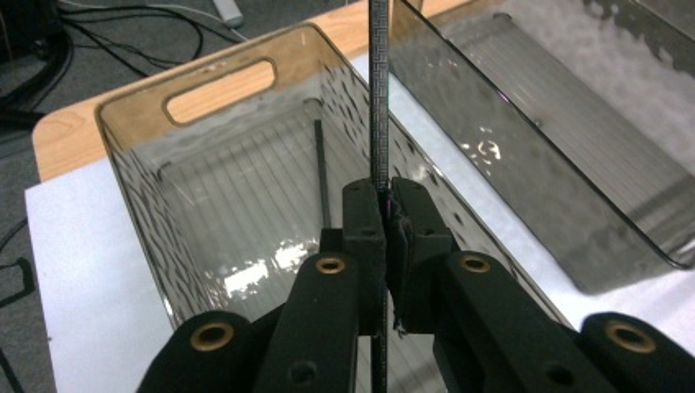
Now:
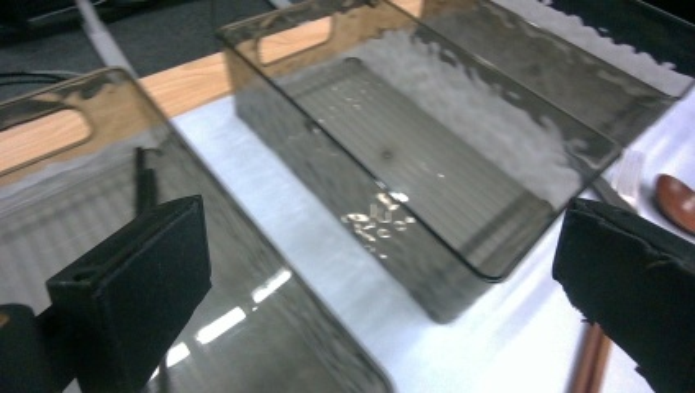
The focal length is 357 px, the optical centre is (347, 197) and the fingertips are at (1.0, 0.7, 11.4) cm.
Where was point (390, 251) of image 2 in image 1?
[547, 220]
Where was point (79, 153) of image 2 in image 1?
[261, 98]
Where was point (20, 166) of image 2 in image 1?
[222, 108]
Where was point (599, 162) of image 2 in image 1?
out of view
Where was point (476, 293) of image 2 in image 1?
[650, 275]
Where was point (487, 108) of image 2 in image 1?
[662, 82]
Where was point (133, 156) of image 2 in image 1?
[299, 104]
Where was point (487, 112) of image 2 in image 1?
[661, 86]
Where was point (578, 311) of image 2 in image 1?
out of view
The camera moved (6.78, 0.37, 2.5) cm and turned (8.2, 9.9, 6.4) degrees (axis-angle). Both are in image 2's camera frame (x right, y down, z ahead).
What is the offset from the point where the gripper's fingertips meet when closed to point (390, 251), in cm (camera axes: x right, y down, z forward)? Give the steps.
Same point in image 1: (547, 220)
Lens distortion: small
Without the rotation = (547, 220) rotated by (-8.2, -9.9, -6.4) degrees = (479, 250)
Parallax in x = 479 − 390 = 89 px
Pixels from centre = 479 − 347 = 132 px
Depth = (focal length × move right − pixels from centre × move ahead) / parallax = (357 × 6.78 − 132 × 2.5) / 89 = (2420.46 − 330) / 89 = 2090.46 / 89 = 23.5 cm
Right of the camera = (x − centre x) × depth / focal length = (390 − 347) × 23.5 / 357 = 2.8 cm
Down from the camera = (y − centre y) × depth / focal length = (251 − 197) × 23.5 / 357 = 3.6 cm
Offset = (right, down, depth) − fingertips = (2.8, 3.6, 23.5) − (1.0, 0.7, 11.4) = (1.8, 2.9, 12.1) cm
Is that point where the fingertips would close? no
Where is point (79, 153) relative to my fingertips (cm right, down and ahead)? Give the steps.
Same point in image 1: (261, 98)
Lens distortion: small
Without the rotation = (261, 98) rotated by (-8.2, -9.9, -6.4) degrees = (187, 161)
Parallax in x = 187 − 79 = 108 px
Pixels from centre = 187 − 347 = -160 px
Depth = (focal length × move right − pixels from centre × move ahead) / parallax = (357 × 6.78 − (-160) × 2.5) / 108 = (2420.46 − (-400)) / 108 = 2820.46 / 108 = 26.1 cm
Right of the camera ≈ -19.8 cm
Down from the camera ≈ -3.3 cm
Offset = (right, down, depth) − fingertips = (-19.8, -3.3, 26.1) − (1.0, 0.7, 11.4) = (-20.8, -4.0, 14.7) cm
Is that point where the fingertips would close? no
